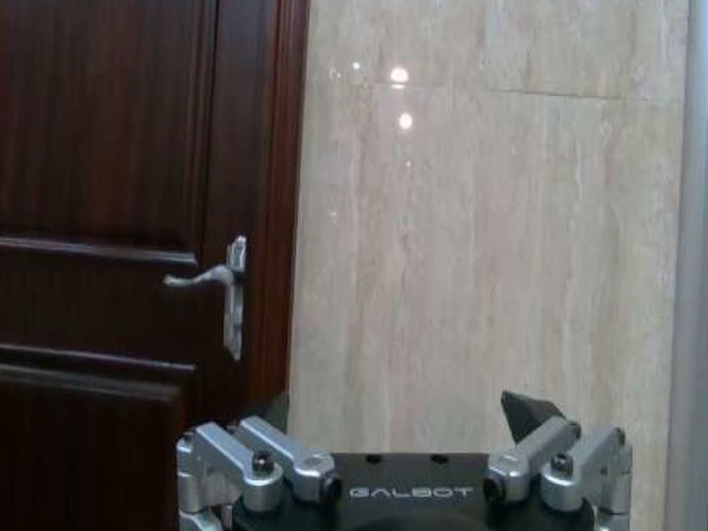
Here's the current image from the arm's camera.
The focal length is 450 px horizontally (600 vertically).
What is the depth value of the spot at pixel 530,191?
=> 58.9 centimetres
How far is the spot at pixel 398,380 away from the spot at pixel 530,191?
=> 26.5 centimetres
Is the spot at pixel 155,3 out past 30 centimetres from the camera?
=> yes
